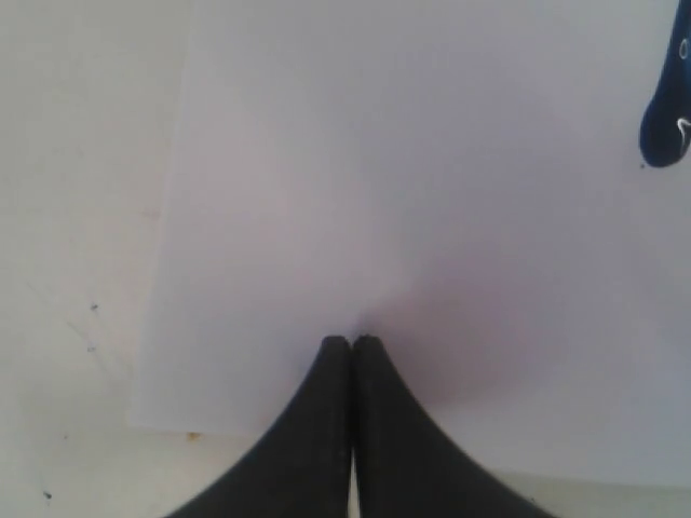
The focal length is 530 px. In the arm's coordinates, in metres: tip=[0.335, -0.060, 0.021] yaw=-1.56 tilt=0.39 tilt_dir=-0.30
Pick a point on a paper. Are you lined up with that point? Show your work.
Paper: pixel (421, 175)
Where the gripper would land: (346, 367)
Error right in the image ≈ 0.020 m
Error up in the image ≈ 0.047 m
Image right, in the arm's axes = (cos(yaw), sin(yaw)) = (cos(-1.56), sin(-1.56)) = (0.011, -1.000)
Image up, in the arm's axes = (-sin(yaw), cos(yaw)) = (1.000, 0.011)
Move = error right · image right + error up · image up = 0.020 · (0.011, -1.000) + 0.047 · (1.000, 0.011) = (0.047, -0.019) m
New position = tip + move = (0.335, -0.060) + (0.047, -0.019) = (0.382, -0.079) m
Distance to move = √(0.047² + (-0.019)²) = 0.051 m
Lined up (within 0.02 m)? 0.051 ≥ 0.02, so no
